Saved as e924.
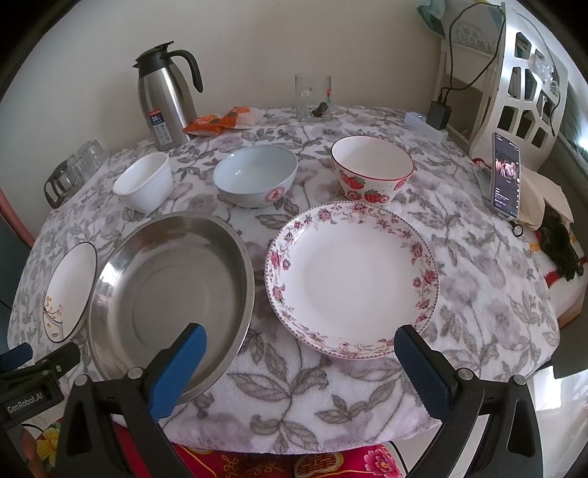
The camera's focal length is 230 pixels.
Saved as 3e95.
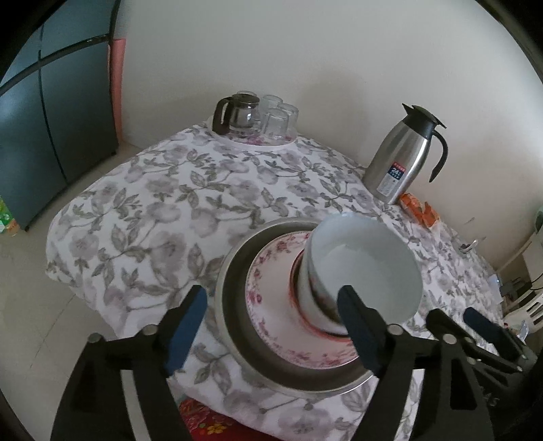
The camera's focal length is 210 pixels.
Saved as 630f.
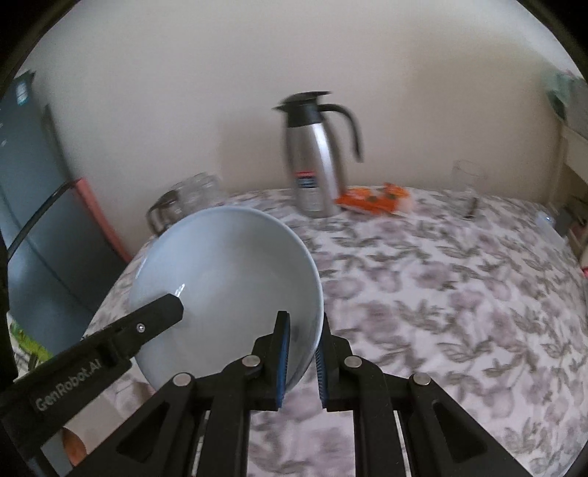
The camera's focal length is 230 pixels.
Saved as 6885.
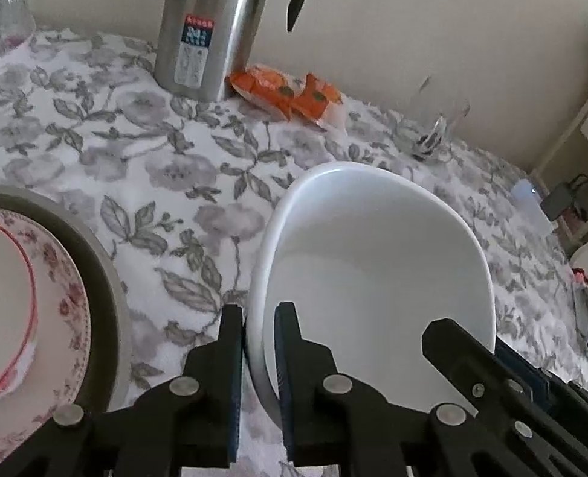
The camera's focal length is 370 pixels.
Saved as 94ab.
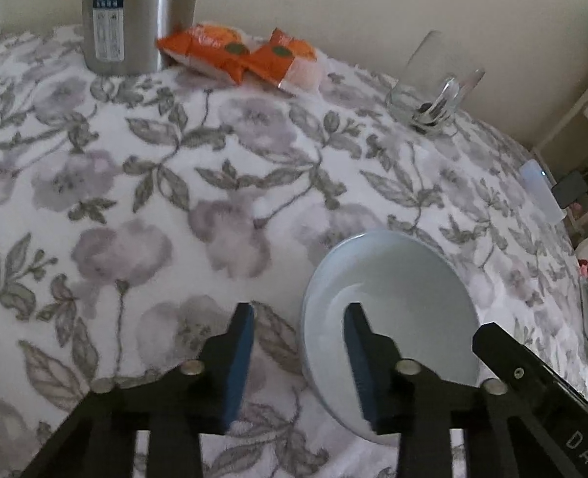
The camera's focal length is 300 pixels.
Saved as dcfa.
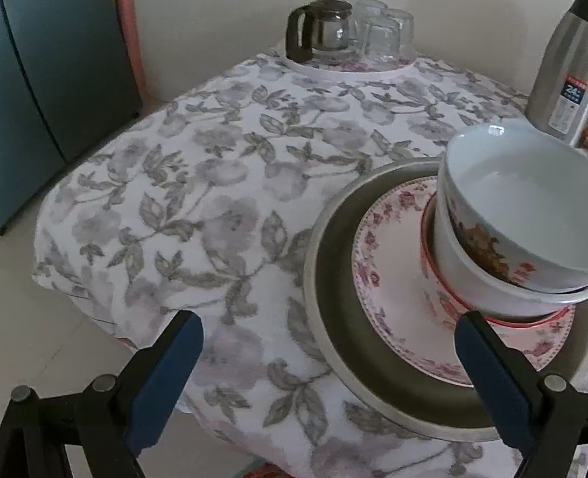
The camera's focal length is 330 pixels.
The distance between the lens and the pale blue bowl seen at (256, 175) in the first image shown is 310 mm.
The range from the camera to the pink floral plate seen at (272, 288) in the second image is 252 mm.
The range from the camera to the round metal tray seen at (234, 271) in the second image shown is 233 mm.
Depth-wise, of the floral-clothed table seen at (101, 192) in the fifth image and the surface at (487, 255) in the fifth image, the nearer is the floral-clothed table seen at (101, 192) in the fifth image.
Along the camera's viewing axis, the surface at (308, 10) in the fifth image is 334 mm out.
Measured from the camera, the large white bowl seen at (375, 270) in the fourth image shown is 180 mm away.
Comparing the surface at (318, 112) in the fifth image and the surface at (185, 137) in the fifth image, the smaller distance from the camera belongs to the surface at (185, 137) in the fifth image.
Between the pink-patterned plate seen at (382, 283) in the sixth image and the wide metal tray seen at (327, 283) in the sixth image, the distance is 45 mm.
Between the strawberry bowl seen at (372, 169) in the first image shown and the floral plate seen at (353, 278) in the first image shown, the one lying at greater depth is the strawberry bowl.
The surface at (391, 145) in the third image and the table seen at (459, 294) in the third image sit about 404 mm from each other.
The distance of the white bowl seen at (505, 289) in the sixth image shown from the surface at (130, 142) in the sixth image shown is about 482 mm.
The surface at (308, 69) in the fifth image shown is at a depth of 264 mm.
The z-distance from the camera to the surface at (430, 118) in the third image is 409 mm.
